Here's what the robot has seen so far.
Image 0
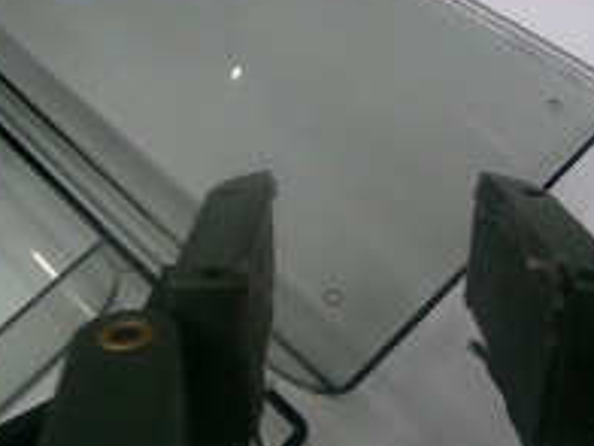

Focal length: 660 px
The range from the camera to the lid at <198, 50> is 197 mm.
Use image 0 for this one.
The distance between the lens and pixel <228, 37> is 199 mm.
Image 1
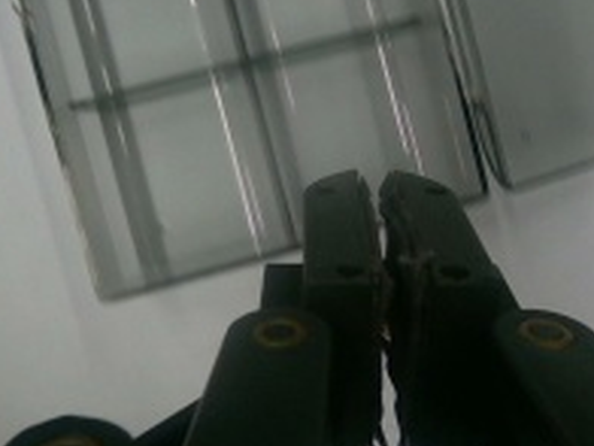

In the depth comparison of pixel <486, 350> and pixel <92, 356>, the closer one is pixel <486, 350>.
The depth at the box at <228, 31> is 235 mm.
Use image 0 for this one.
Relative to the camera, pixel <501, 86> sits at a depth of 184 mm.
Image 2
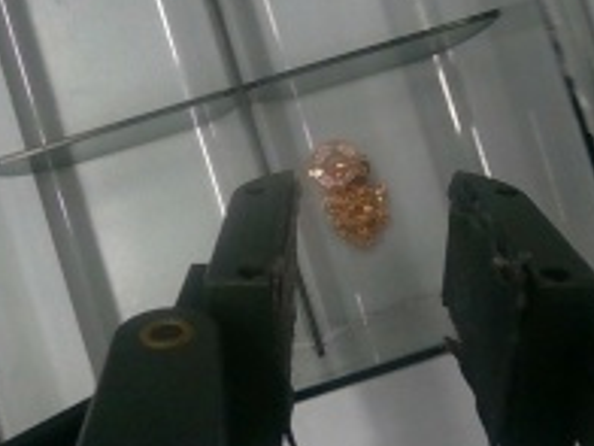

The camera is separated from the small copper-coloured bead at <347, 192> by 165 mm.
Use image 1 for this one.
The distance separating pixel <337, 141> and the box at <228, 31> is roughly 56 mm.
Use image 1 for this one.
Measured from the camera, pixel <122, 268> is 240 mm away.
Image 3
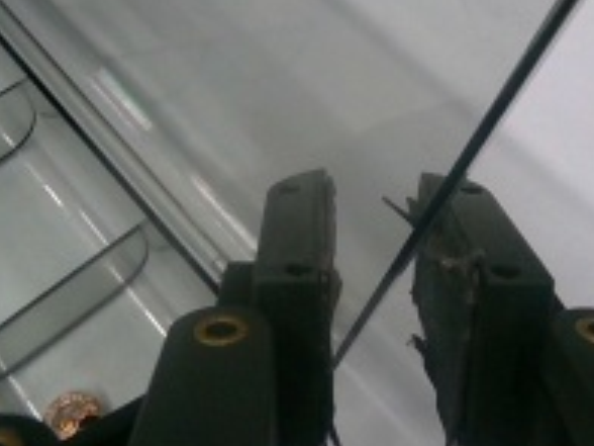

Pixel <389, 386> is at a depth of 179 mm.
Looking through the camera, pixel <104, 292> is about 187 mm away.
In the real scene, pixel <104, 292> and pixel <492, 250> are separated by 131 mm, point to point.
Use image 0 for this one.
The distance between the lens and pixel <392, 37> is 194 mm.
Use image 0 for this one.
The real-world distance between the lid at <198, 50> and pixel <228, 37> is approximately 10 mm.
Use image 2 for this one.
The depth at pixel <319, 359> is 160 mm.
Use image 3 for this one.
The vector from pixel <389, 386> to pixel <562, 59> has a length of 132 mm.
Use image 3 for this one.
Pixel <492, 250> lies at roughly 83 mm from the camera.
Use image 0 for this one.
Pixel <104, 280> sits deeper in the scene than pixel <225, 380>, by 88 mm.
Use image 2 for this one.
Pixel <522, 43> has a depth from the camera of 166 mm.
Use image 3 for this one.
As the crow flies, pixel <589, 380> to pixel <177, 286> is 138 mm.
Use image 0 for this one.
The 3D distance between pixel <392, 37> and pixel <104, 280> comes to 107 mm.
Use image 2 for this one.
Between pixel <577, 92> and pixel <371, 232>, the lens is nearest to pixel <577, 92>.
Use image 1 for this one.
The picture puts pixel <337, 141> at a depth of 242 mm.
